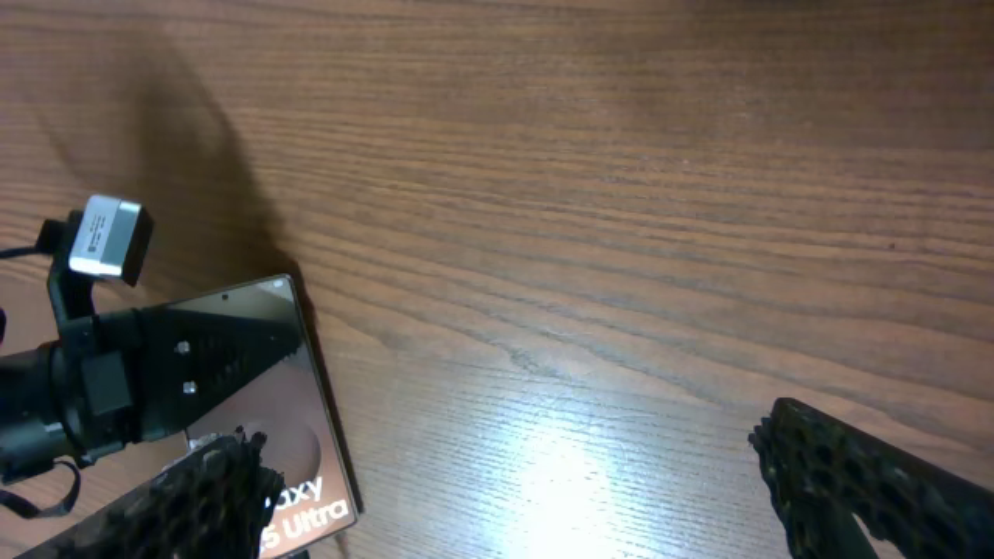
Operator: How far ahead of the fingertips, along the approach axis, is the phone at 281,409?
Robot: 0.179 m.
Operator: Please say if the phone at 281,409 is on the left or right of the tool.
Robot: Left.
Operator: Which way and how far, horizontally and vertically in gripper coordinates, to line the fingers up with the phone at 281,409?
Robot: Left by 0.133 m, down by 0.134 m.
